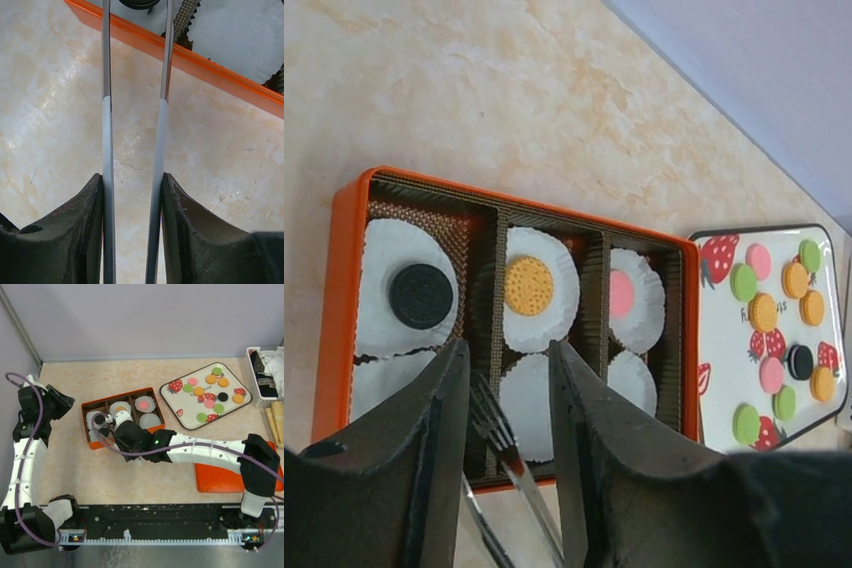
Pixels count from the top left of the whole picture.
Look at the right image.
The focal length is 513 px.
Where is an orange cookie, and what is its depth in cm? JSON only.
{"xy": [528, 285], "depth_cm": 41.3}
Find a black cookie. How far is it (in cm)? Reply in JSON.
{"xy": [419, 297], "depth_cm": 36.0}
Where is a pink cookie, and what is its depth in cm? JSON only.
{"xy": [621, 292], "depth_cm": 47.8}
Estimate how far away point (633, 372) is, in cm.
47.1
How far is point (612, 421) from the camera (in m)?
0.087
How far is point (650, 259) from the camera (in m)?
0.496
